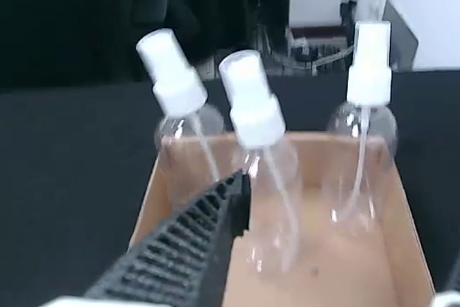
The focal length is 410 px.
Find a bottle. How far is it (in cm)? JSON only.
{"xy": [363, 121], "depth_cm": 24.0}
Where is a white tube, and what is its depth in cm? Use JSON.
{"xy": [290, 255], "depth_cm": 26.7}
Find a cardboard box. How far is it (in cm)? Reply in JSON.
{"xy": [367, 285], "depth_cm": 25.3}
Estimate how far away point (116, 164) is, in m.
0.314
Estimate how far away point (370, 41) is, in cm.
21.2
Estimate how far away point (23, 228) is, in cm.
27.6
